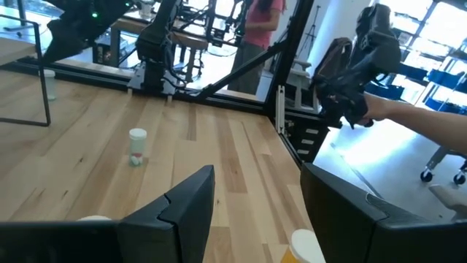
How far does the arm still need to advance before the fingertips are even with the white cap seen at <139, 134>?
Approx. 0.260 meters.
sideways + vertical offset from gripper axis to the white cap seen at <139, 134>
It's 0.168 meters left and 0.076 meters down in the gripper's frame.
